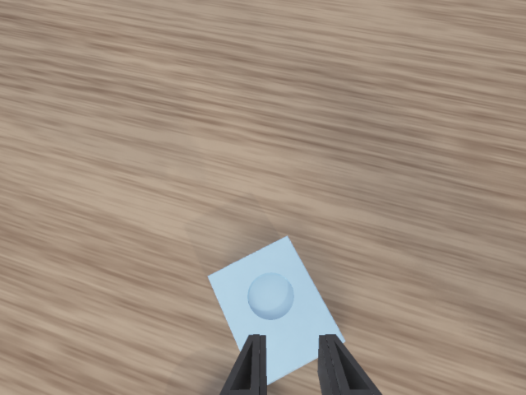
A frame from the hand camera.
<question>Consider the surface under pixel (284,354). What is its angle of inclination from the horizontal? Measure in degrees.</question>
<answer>0 degrees</answer>
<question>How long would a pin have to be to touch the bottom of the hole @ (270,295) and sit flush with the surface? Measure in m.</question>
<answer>0.004 m</answer>
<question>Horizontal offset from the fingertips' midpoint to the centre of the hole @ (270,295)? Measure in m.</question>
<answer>0.033 m</answer>
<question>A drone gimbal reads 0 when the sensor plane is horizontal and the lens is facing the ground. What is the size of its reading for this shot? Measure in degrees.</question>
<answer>24 degrees</answer>
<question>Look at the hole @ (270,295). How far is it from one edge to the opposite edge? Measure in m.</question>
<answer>0.024 m</answer>
